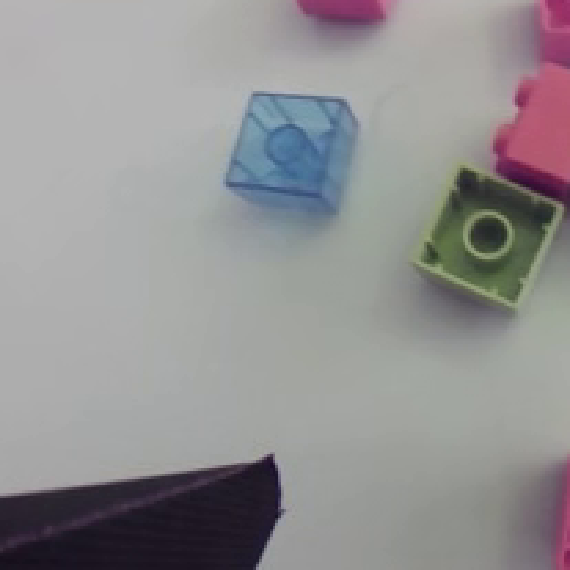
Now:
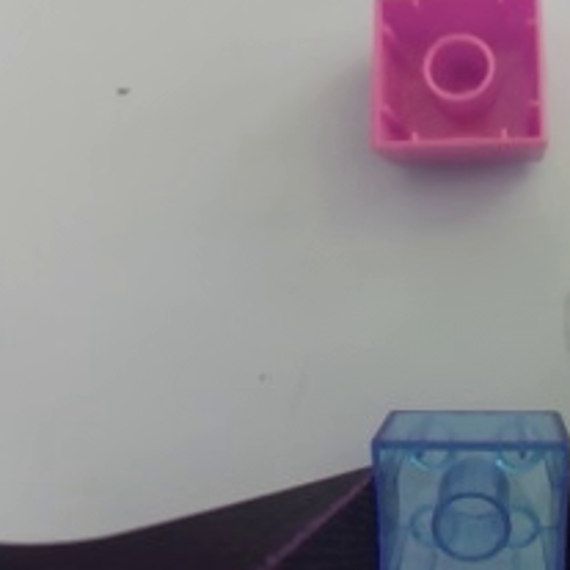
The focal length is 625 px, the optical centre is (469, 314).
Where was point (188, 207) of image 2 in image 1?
[188, 27]
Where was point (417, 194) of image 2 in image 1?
[313, 33]
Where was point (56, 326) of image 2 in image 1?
[82, 85]
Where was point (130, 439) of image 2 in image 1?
[96, 155]
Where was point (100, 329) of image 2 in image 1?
[108, 88]
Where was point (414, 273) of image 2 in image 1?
[296, 73]
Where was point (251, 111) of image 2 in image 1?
out of view
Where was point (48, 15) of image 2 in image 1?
out of view
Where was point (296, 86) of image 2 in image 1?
out of view
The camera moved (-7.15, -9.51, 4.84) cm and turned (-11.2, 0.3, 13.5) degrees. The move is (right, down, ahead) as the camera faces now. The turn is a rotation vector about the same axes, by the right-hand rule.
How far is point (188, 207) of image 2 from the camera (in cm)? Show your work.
Match in image 1: (188, 27)
Lens distortion: too large to triangulate
Depth by eye: about 13.5 cm
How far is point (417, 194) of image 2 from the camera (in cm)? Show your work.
Match in image 1: (313, 33)
Lens distortion: too large to triangulate
Depth by eye: about 13.1 cm
